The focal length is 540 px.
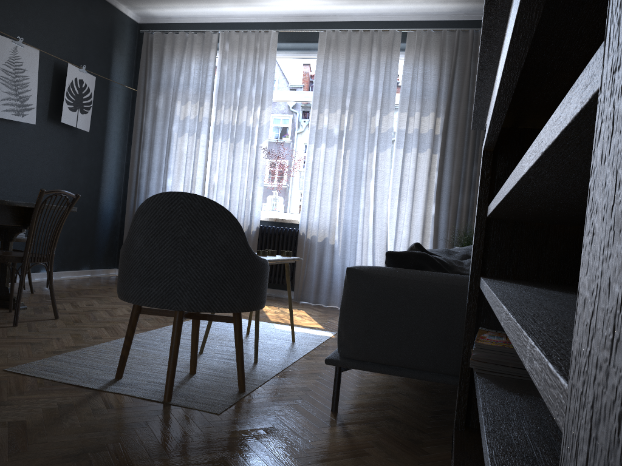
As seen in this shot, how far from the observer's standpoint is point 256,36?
5.63 metres

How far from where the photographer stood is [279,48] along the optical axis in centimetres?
596

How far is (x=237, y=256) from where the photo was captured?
2133mm

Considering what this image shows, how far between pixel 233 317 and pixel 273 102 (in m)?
4.19

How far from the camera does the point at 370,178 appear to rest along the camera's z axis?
5273mm

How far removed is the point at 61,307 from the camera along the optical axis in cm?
387

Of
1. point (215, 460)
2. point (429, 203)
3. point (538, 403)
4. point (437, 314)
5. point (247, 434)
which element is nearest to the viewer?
point (538, 403)

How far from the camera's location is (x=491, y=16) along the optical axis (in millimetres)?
994

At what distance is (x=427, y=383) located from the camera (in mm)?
2753

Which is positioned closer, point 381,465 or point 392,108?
point 381,465

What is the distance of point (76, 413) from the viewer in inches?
73.5

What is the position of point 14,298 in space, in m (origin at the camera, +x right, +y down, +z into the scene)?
(-2.00, 0.38, 3.64)

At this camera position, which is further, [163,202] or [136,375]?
[136,375]

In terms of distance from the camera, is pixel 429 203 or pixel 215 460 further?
pixel 429 203

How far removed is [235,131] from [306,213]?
1.16 metres

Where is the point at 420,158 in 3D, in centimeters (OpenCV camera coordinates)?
(105, -80, 518)

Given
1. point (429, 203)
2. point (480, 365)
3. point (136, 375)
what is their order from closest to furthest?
point (480, 365), point (136, 375), point (429, 203)

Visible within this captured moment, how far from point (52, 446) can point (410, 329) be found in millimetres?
1234

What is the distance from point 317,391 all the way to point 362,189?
10.4ft

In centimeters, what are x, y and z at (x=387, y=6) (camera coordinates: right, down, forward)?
(75, -231, 527)

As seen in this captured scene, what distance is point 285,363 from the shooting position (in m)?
2.87

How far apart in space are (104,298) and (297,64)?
3260 mm

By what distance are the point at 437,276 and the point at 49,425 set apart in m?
1.44
